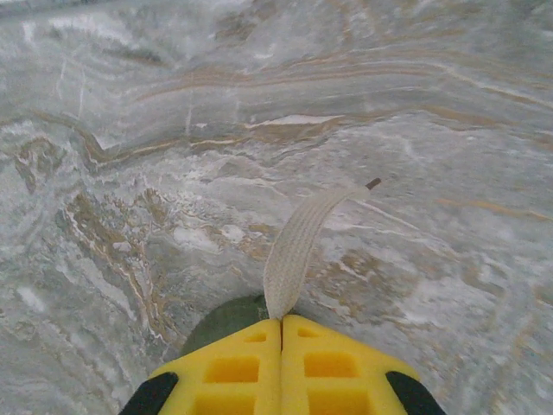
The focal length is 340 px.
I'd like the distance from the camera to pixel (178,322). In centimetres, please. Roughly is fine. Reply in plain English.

The z-distance from the camera to pixel (178,322) is 25 centimetres.

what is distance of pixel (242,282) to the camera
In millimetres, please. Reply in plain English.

Measured from the camera, pixel (242,282) is 242 millimetres away.

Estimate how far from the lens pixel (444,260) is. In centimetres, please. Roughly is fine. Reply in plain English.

The camera is separated from pixel (444,260) by 21 centimetres.

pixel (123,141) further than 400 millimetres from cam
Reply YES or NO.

NO

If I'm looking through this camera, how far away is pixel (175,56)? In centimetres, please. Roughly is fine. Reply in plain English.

The camera sees pixel (175,56) at a depth of 27 centimetres.

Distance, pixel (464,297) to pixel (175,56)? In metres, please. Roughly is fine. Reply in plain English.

The distance from pixel (464,297) to pixel (175,56) is 0.28 metres.

